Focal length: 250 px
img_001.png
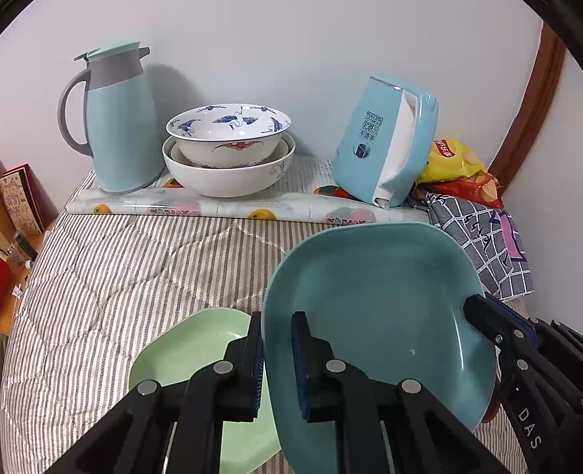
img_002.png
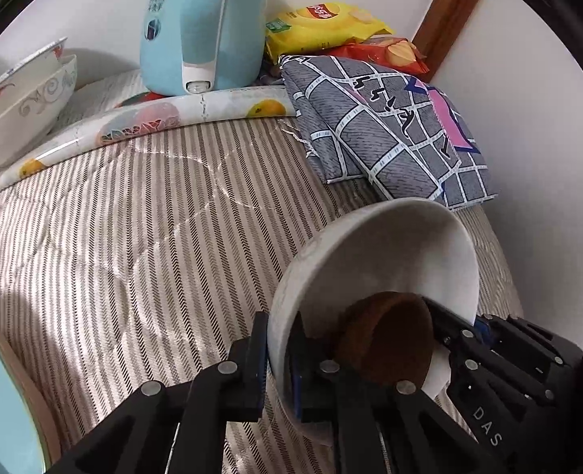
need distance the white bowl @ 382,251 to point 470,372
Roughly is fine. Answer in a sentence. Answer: They're about 8cm apart.
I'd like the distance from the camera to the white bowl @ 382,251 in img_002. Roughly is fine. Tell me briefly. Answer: Somewhere near 13cm.
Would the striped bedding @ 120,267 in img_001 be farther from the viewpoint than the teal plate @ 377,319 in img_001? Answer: yes
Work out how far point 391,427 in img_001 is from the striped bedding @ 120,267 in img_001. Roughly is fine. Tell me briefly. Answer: Approximately 32cm.
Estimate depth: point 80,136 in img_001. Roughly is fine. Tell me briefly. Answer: Estimated at 28cm.
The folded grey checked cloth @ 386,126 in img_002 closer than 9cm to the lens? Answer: no
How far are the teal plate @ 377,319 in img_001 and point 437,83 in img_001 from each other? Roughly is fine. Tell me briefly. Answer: About 50cm apart.
